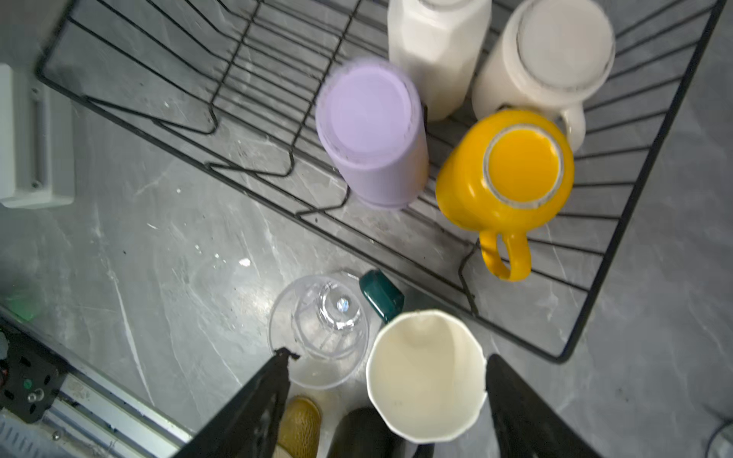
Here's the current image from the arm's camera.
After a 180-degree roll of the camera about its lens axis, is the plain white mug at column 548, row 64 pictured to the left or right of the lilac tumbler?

left

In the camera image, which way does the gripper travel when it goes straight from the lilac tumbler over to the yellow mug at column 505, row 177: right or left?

right

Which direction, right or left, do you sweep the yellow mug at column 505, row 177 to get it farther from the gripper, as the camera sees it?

right

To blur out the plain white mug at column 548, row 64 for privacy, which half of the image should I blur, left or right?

right

